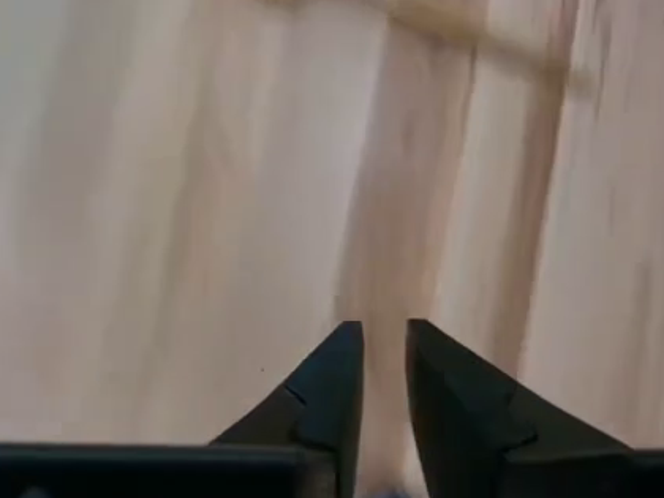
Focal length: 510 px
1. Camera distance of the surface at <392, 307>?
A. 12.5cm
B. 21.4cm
B
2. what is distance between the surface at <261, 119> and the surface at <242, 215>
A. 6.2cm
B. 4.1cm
B
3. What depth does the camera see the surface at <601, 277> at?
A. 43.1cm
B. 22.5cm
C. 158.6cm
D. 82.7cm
B
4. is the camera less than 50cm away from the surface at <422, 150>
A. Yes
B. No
A
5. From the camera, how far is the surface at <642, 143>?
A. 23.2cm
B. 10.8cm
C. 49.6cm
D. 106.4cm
A
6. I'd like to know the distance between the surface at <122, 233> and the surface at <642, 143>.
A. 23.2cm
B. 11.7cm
A
